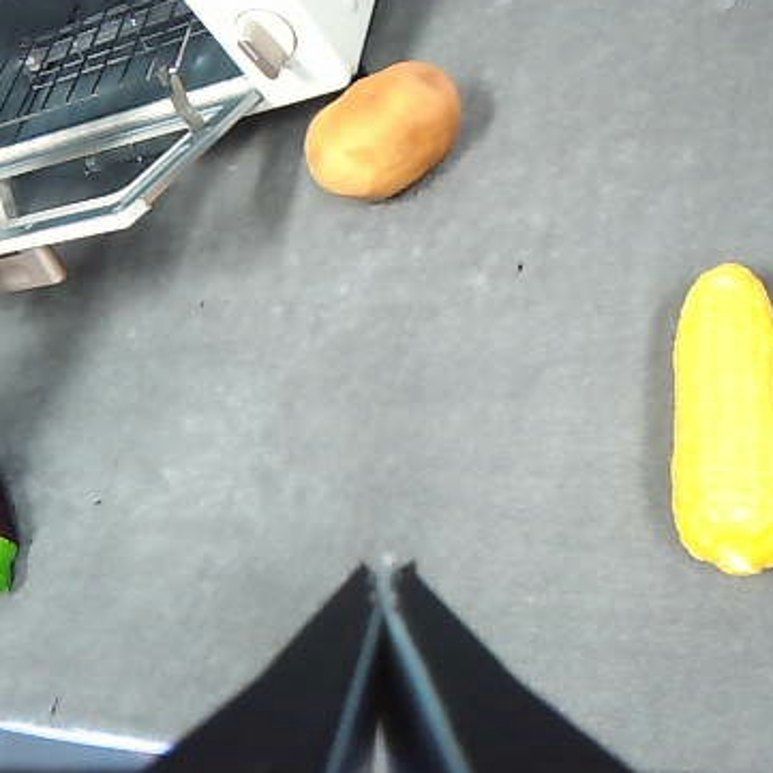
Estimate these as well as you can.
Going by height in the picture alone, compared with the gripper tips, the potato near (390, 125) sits higher.
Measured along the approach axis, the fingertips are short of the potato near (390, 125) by 423 mm.
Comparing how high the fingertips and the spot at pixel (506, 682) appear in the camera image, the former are higher.
